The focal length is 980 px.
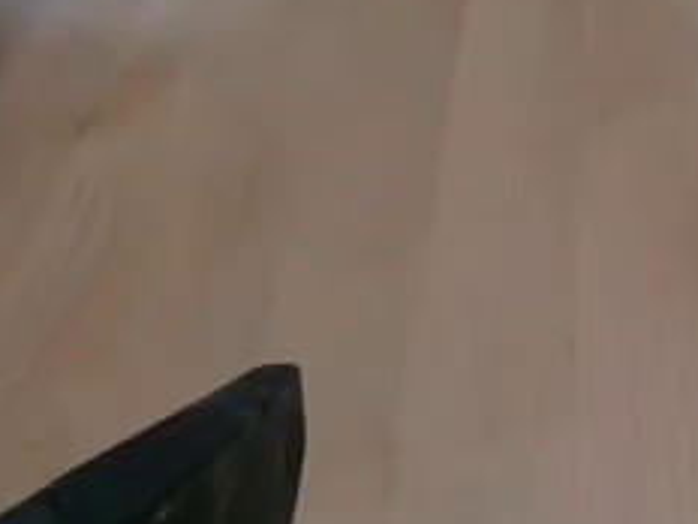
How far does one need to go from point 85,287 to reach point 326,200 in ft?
0.243

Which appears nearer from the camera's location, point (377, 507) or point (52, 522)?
point (52, 522)

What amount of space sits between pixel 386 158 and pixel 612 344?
10.0 centimetres

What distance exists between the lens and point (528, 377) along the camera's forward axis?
249 millimetres

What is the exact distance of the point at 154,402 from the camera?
26.9 centimetres

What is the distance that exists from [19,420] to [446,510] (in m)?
0.118

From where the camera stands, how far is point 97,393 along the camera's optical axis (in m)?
0.274

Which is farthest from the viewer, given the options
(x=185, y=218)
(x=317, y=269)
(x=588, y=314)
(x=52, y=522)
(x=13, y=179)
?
(x=13, y=179)

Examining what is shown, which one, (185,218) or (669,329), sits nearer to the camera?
(669,329)

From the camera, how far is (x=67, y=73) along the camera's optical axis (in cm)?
37.0

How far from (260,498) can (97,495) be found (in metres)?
0.021

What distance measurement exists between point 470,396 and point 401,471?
26 mm

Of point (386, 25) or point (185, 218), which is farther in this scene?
point (386, 25)

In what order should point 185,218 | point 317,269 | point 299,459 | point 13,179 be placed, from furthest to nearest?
1. point 13,179
2. point 185,218
3. point 317,269
4. point 299,459

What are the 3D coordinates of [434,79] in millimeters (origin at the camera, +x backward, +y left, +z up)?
(-331, -30, 62)

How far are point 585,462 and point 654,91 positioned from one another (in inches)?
5.36

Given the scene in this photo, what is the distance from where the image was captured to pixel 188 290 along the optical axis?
0.958 feet

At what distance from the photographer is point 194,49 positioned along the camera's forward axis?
0.367 metres

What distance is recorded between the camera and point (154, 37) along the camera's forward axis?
37.5 centimetres

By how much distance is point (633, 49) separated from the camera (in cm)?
32.2

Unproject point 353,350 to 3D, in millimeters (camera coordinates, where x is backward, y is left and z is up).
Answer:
(-266, -2, -24)

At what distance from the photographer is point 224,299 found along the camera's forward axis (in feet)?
0.940

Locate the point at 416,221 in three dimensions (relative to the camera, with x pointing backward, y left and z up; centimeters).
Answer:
(-29.2, -2.1, 1.2)
